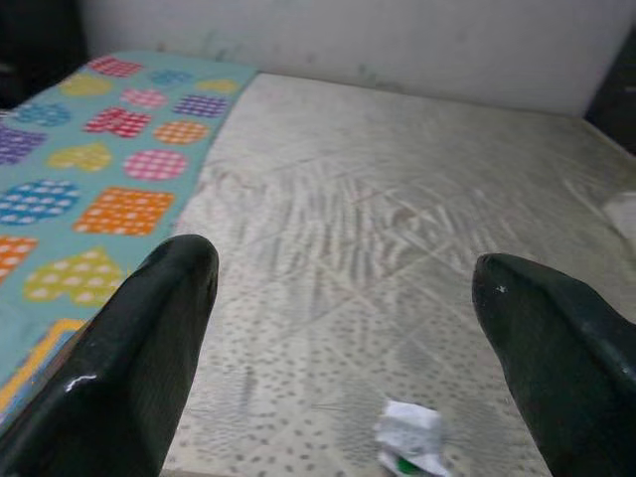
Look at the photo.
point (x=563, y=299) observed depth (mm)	72
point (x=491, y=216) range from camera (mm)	850
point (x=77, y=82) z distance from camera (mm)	1063
